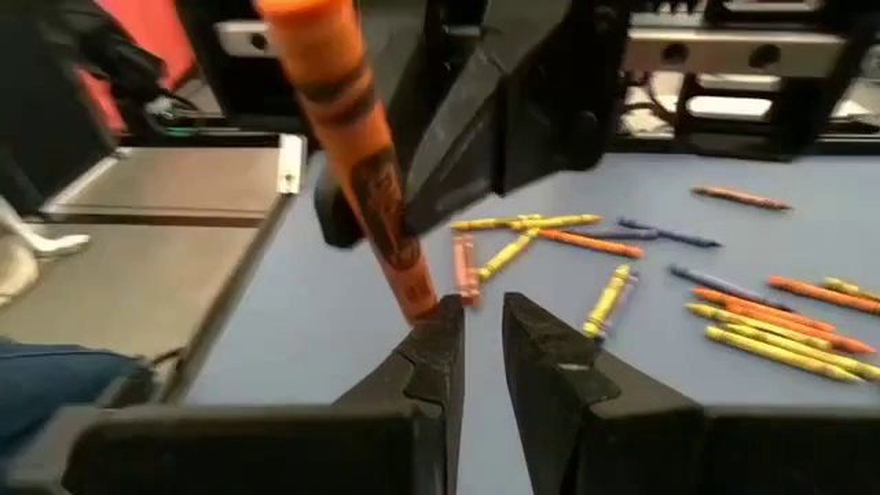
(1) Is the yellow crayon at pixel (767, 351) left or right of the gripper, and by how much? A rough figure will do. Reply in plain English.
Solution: Roughly 0.23 m to the right for the yellow crayon at pixel (767, 351).
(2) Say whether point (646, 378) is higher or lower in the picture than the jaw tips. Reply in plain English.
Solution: In the picture, point (646, 378) appears lower than the jaw tips.
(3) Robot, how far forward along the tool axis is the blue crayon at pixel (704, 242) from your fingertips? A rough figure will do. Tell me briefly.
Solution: Close to 0.29 m.
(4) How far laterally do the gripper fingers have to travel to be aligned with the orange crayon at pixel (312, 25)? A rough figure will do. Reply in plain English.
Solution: Roughly 0.02 m to the left for the orange crayon at pixel (312, 25).
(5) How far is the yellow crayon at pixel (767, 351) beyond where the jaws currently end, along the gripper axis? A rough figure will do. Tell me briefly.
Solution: Close to 0.17 m.
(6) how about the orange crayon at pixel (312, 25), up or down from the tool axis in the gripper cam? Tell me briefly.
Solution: In the picture, up.
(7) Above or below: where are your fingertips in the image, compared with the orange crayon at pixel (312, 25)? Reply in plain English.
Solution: In the image, the fingertips are below the orange crayon at pixel (312, 25).
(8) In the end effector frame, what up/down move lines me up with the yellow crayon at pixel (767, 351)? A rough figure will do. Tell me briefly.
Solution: Jog 0.13 m down.
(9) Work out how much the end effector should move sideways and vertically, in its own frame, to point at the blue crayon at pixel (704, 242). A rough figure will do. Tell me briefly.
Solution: It's 0.24 m to the right and 0.09 m down.
